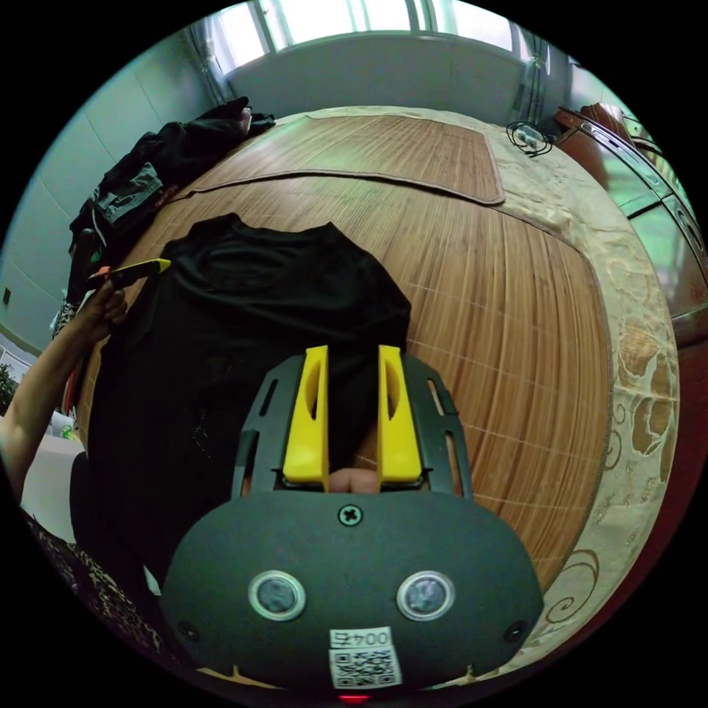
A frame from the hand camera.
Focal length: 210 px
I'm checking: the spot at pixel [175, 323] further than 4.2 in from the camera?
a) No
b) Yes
b
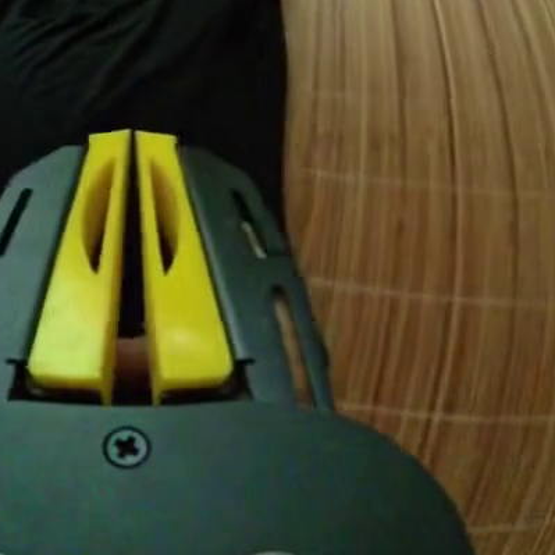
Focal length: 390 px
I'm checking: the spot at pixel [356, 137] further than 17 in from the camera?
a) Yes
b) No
b
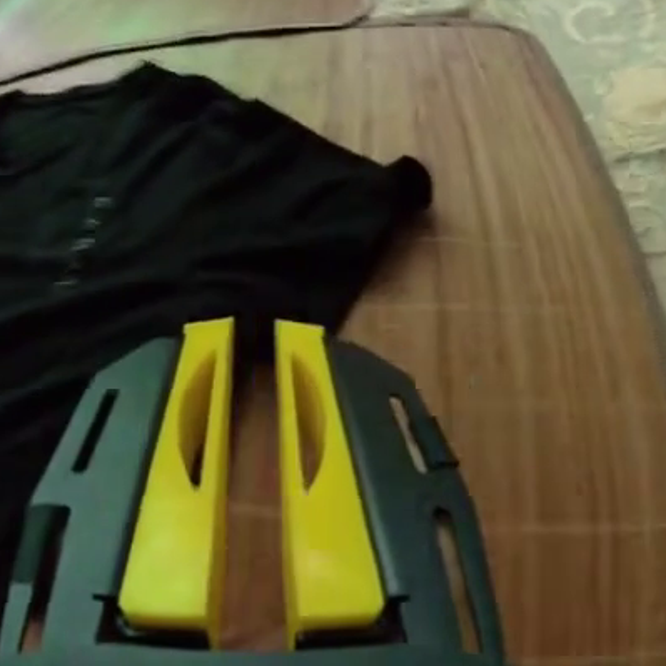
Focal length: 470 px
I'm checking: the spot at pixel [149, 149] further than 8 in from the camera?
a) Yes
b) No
a
